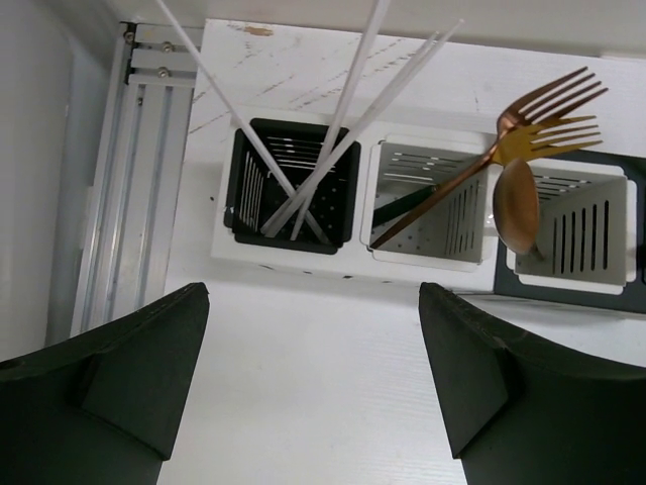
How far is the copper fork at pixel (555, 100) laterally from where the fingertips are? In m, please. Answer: To be in line with the copper fork at pixel (555, 100), the fingertips should slide 0.147 metres right.
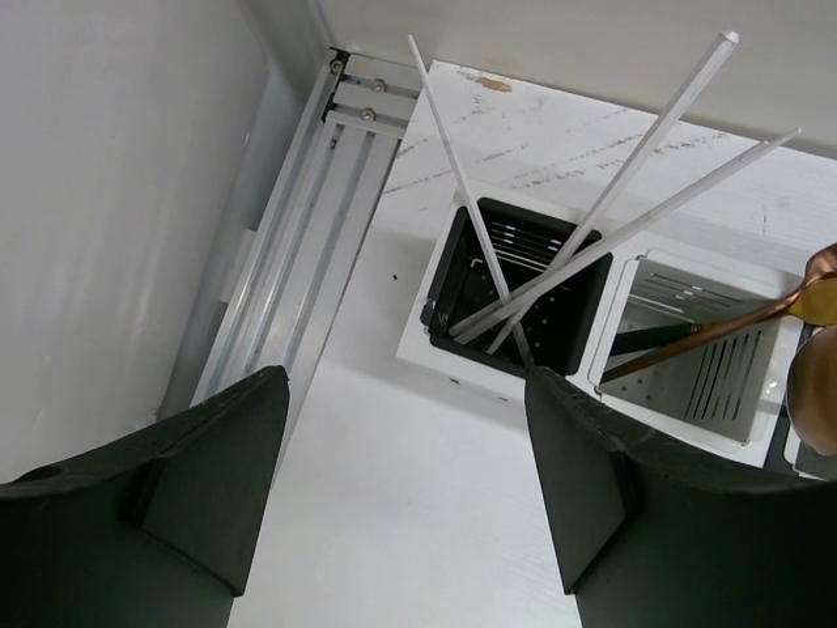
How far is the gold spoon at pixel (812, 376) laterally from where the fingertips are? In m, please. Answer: To be in line with the gold spoon at pixel (812, 376), the fingertips should slide 0.151 metres right.
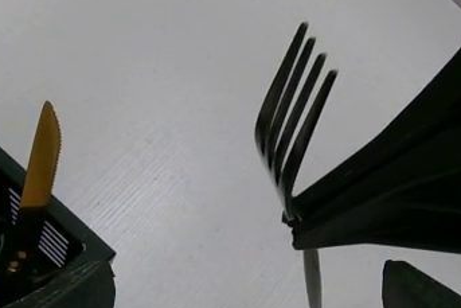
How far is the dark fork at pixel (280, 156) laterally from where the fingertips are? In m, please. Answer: To be in line with the dark fork at pixel (280, 156), the fingertips should slide 0.011 metres right.
